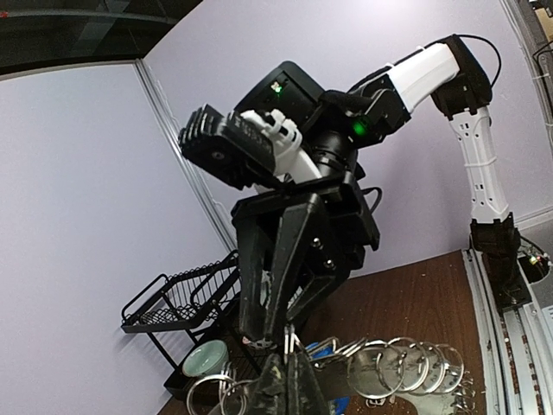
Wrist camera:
How far does the surface at (65, 90) sit from the surface at (258, 149)?
81.6 centimetres.

Guess how far the surface at (258, 149) is from the lens.
15.3 centimetres.

If I'm looking through this camera, how far away is the surface at (98, 190)?
65.0 centimetres.

